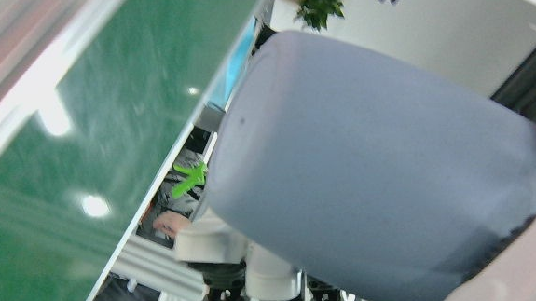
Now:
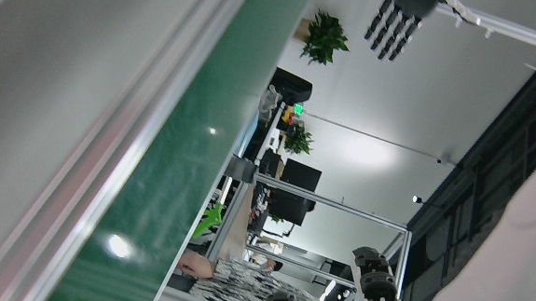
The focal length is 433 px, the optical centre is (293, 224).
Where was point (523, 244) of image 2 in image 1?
moved
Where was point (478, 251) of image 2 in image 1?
on the gripper
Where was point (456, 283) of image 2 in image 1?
on the gripper
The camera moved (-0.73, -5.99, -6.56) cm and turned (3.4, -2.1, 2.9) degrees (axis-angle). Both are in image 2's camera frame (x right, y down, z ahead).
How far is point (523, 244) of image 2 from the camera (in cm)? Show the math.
In image 1: it moved, so can't triangulate
Depth by eye ≈ 8.4 cm
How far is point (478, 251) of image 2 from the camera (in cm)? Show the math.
In image 1: it moves with the camera, so can't triangulate
Depth by eye ≈ 9.1 cm
